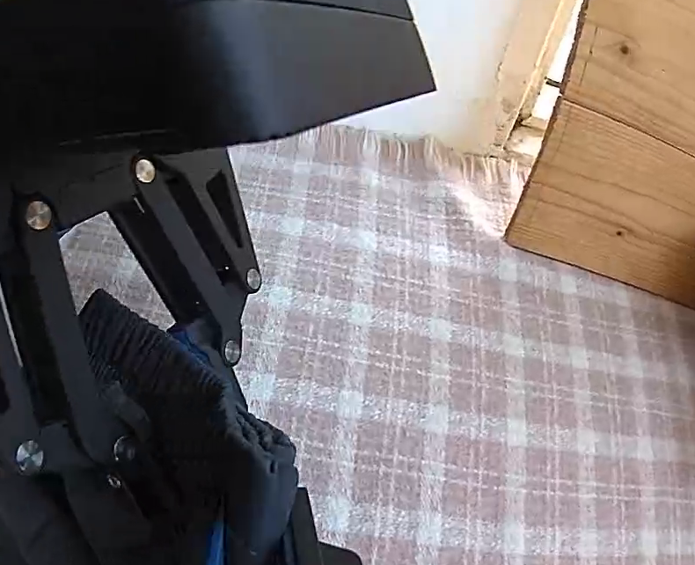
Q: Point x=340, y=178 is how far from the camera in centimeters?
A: 34.2
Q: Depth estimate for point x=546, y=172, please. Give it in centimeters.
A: 27.9
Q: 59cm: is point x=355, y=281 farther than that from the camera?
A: No.
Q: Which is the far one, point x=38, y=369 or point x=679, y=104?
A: point x=679, y=104
